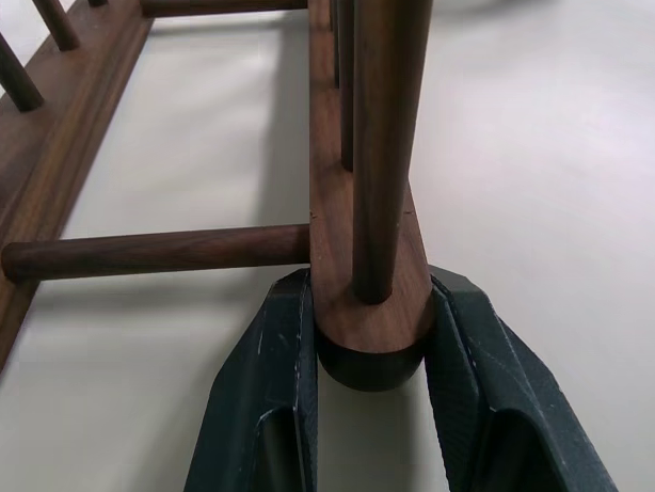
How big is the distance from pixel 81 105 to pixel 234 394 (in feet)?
0.440

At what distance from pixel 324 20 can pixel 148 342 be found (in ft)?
0.412

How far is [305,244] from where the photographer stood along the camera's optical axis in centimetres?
10.5

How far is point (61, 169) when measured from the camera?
0.443ft

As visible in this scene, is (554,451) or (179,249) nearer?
(554,451)

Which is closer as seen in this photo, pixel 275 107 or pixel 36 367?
pixel 36 367

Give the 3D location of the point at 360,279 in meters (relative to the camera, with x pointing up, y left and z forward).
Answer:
(-0.006, -0.006, 0.078)

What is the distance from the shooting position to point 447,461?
7.2 cm

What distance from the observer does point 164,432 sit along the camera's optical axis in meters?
0.096

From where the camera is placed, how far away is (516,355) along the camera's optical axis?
0.066m

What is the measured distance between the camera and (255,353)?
0.067m

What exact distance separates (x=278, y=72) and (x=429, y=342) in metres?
0.149

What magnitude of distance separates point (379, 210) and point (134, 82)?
0.562ft

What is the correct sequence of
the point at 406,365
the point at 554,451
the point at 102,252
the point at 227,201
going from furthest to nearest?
the point at 227,201 > the point at 102,252 > the point at 406,365 > the point at 554,451

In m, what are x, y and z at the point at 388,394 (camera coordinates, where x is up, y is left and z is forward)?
(-0.034, -0.014, 0.097)

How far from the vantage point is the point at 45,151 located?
0.129 m

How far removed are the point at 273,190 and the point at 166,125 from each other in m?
0.062

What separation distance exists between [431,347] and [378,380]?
12 millimetres

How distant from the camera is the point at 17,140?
13.4cm

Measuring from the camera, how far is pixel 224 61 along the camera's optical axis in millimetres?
195

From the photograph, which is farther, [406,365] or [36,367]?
[36,367]

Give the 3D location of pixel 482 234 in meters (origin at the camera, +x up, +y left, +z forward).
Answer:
(0.004, -0.047, 0.126)

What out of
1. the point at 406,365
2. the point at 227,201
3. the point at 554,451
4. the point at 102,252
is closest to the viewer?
the point at 554,451
